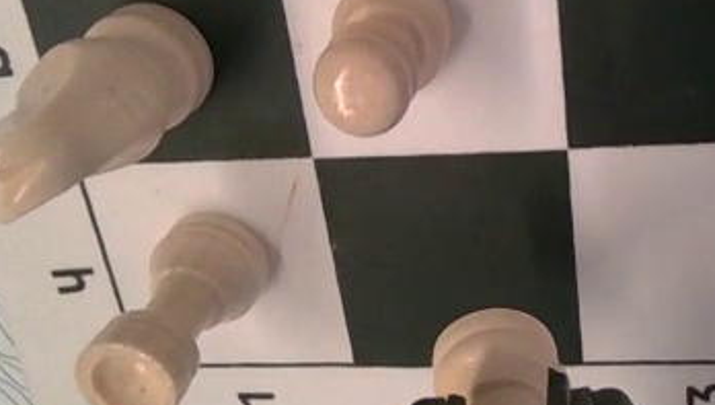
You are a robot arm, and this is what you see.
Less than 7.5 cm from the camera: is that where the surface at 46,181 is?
no

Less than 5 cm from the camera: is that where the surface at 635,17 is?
no

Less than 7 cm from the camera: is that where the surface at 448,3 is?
no

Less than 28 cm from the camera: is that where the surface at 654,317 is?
yes

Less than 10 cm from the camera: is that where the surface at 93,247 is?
no

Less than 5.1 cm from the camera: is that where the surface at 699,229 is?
no

